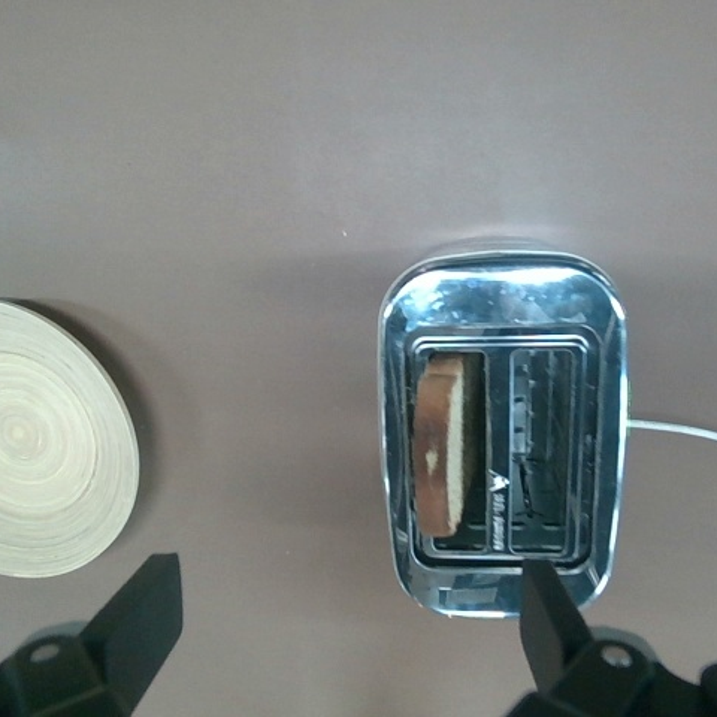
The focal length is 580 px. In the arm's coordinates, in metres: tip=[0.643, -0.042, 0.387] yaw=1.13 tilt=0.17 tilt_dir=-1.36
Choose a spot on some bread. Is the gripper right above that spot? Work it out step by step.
Bread: pixel (448, 402)
Going straight down, the gripper lands at: (412, 401)
Error right in the image ≈ 0.021 m
Error up in the image ≈ 0.001 m
Image right, in the arm's axes = (cos(yaw), sin(yaw)) = (cos(1.13), sin(1.13)) = (0.427, 0.904)
Image up, in the arm's axes = (-sin(yaw), cos(yaw)) = (-0.904, 0.427)
Move = error right * image right + error up * image up = 0.021 * (0.427, 0.904) + 0.001 * (-0.904, 0.427) = (0.008, 0.019) m
New position = tip + move = (0.643, -0.042) + (0.008, 0.019) = (0.651, -0.023) m
Distance to move = sqrt(0.008^2 + 0.019^2) = 0.021 m
Lined up (within 0.02 m)? 0.021 >= 0.02, so no
